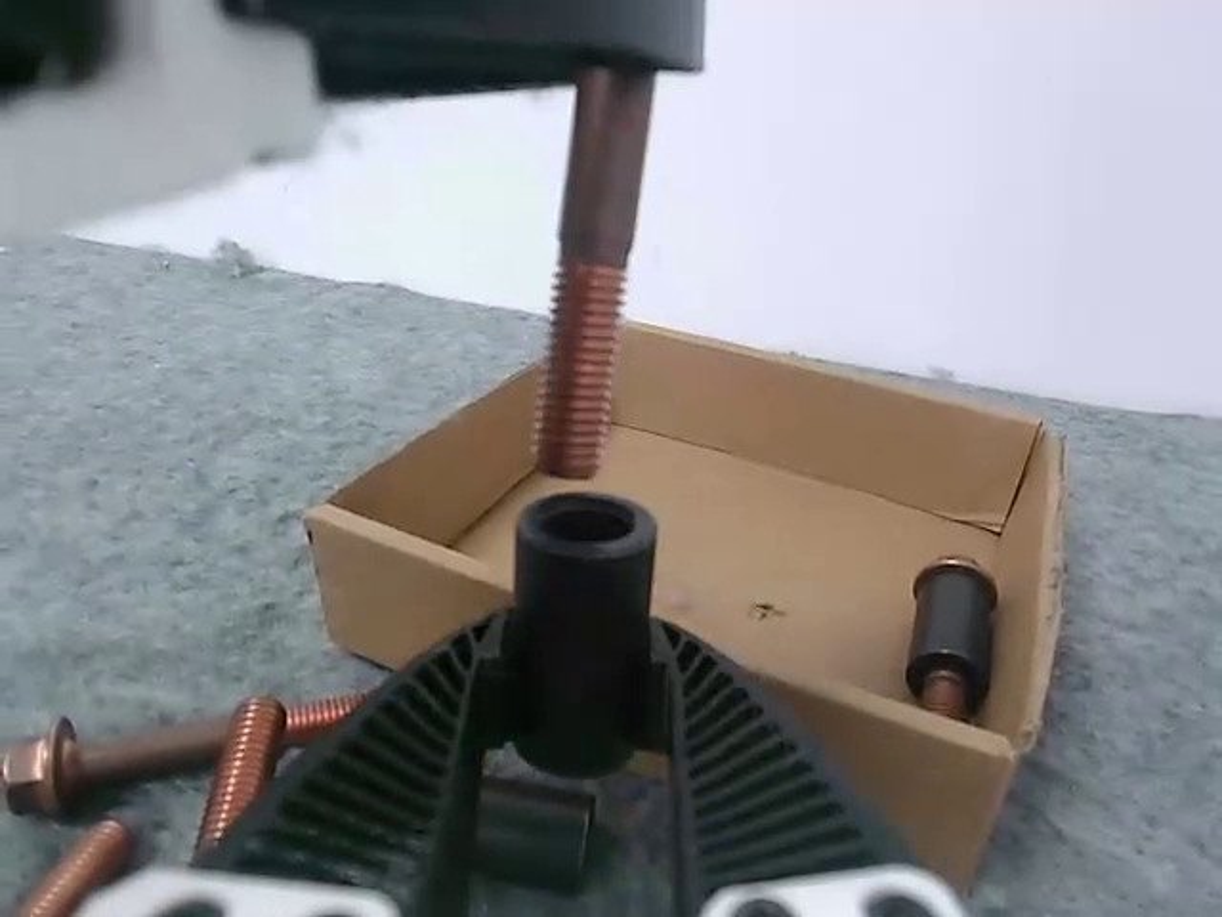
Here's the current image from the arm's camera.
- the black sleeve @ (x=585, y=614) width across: 1.9 cm
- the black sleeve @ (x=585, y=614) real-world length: 3.7 cm
